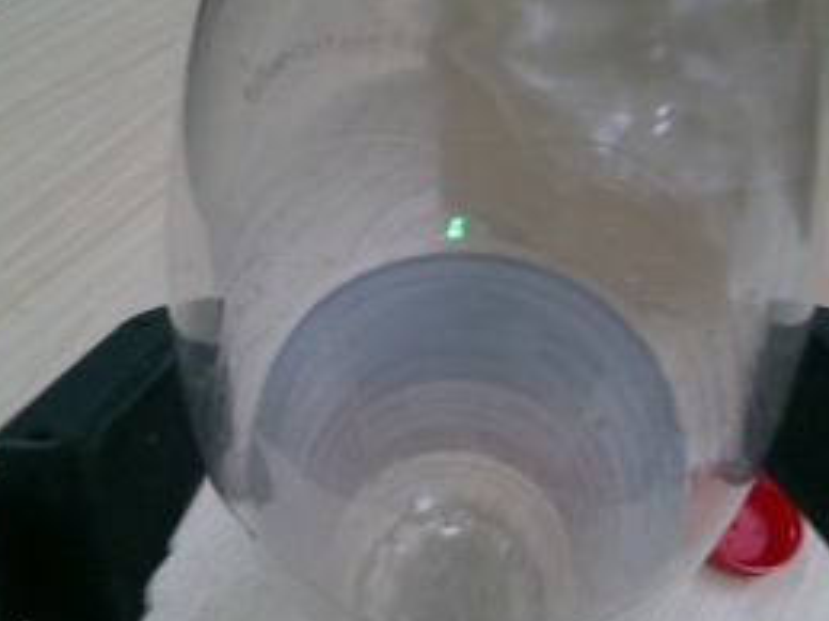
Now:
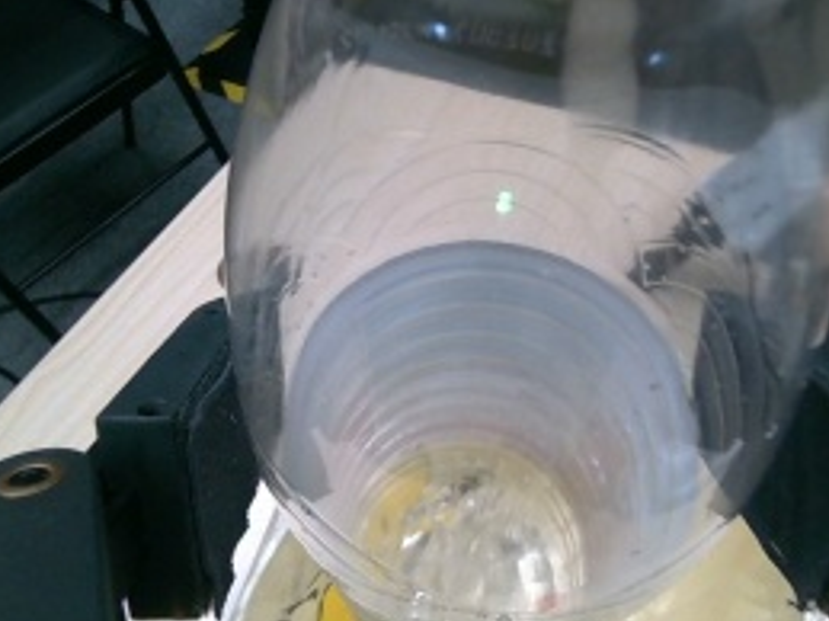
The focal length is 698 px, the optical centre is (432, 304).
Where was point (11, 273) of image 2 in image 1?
hidden
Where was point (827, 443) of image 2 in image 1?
on the gripper
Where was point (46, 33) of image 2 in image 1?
out of view
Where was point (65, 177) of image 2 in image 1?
out of view
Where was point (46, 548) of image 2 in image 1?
on the gripper
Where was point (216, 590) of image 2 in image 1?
on the gripper
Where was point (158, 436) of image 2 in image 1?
on the gripper
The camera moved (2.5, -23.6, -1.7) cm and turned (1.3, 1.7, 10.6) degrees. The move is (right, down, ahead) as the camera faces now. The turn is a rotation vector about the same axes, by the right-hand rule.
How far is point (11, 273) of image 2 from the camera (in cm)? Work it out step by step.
Same point in image 1: hidden, so can't triangulate
Estimated depth: about 132.9 cm
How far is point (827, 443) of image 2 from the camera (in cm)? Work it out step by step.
Same point in image 1: it moves with the camera, so can't triangulate
Estimated depth: about 7.6 cm
